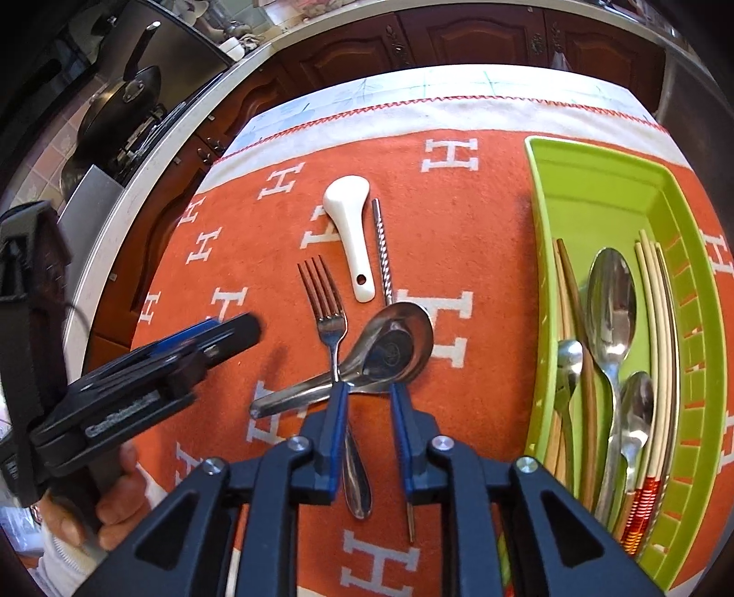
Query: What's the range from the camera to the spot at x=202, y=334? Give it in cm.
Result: 12.4
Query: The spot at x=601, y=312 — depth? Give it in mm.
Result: 102
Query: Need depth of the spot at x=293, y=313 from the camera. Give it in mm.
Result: 194
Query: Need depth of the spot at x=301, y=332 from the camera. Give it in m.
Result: 0.186
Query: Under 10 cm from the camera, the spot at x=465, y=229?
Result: No
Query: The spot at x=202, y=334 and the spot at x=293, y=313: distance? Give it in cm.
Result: 7.7
